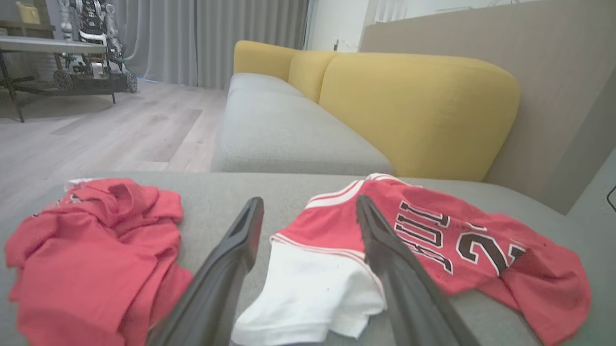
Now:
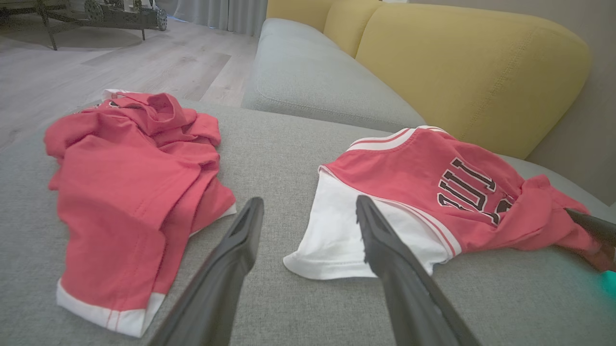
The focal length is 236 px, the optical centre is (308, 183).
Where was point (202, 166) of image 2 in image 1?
[158, 256]
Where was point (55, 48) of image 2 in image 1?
[22, 120]
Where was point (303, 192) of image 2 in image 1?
[264, 259]
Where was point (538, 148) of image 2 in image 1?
[492, 169]
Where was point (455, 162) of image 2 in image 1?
[403, 206]
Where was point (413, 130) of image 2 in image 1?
[362, 182]
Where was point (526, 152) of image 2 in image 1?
[482, 173]
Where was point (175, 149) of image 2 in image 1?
[135, 236]
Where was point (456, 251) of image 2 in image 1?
hidden
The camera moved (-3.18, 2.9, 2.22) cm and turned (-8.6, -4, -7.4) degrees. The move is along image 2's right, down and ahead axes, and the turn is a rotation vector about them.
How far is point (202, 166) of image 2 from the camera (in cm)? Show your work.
In image 1: (158, 256)
Lens distortion: small
Corrected for the turn = (158, 256) rotated by (8.6, 4, 7.4) degrees = (179, 199)
Disparity in y = 199 − 166 = 33 px
Pixels from centre = 199 − 183 = 16 px
Depth = (focal length × move down − pixels from centre × move ahead) ÷ disparity = (236 × 2.9 − 16 × 2.22) ÷ 33 = (684.4 − 35.52) ÷ 33 = 648.88 ÷ 33 = 19.7 cm
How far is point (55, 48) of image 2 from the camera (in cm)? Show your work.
In image 1: (22, 120)
Lens distortion: too large to triangulate
Estimated depth ≈ 133.9 cm
